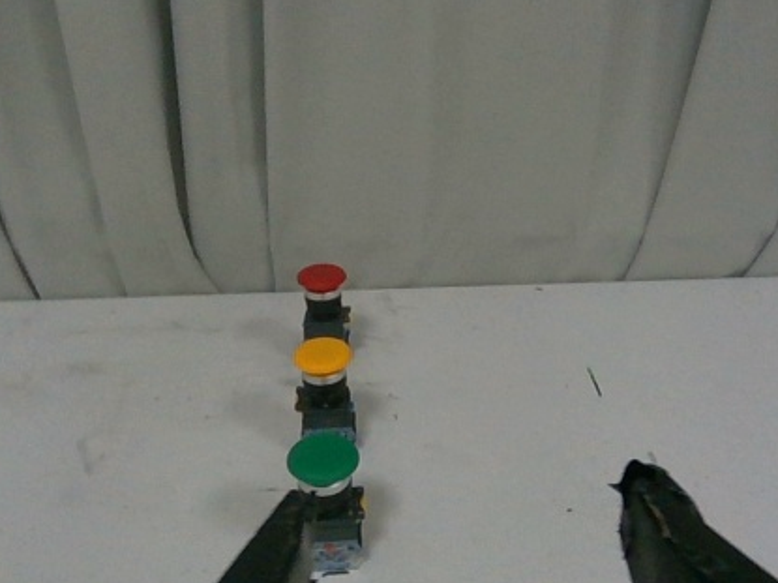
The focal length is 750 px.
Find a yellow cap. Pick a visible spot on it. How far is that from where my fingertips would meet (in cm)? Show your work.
Where the fingertips would meet: pixel (432, 499), depth ≈ 10.0 cm
Yellow cap: pixel (321, 355), depth ≈ 48.0 cm
Ahead = object depth - fingertip depth = 48.0 - 10.0 = 38.0 cm
Right of the fingertips ≈ -4.2 cm
Down from the fingertips ≈ -0.7 cm
Straight-line distance = √(ahead² + right² + down²) = √(38.0² + (-4.2)² + (-0.7)²) = 38.2 cm
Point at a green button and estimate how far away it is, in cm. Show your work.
Location: (325, 458)
Edges: (287, 459), (359, 459)
Apparent size = 359 - 287 = 72 px
Real size ≈ 3.8 cm
Depth = focal length · real size / apparent size = 750 · 3.8 / 72 = 39.6 cm
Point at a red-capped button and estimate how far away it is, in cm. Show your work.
Location: (321, 276)
Edges: (299, 282), (345, 274)
Apparent size = √((345 - 299)² + (282 - 274)²) = 47 px
Real size ≈ 3.6 cm
Depth = focal length · real size / apparent size = 750 · 3.6 / 47 = 57.4 cm
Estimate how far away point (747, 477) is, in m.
0.483
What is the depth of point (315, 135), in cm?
61.1
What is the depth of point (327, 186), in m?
0.641
